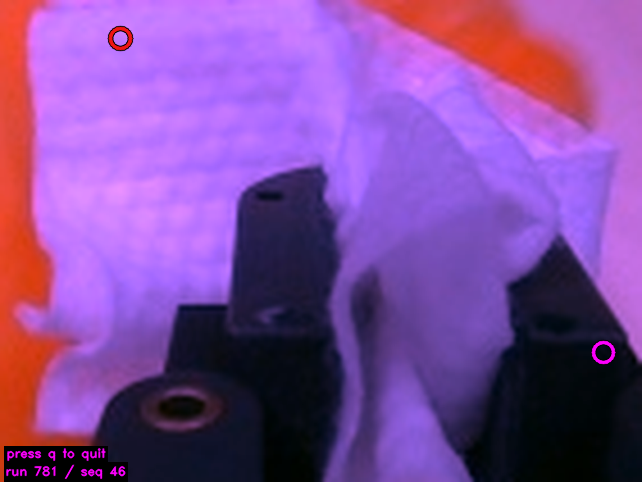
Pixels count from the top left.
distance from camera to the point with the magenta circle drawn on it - 75 mm.
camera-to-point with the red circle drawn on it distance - 93 mm.
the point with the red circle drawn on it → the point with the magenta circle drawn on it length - 52 mm.
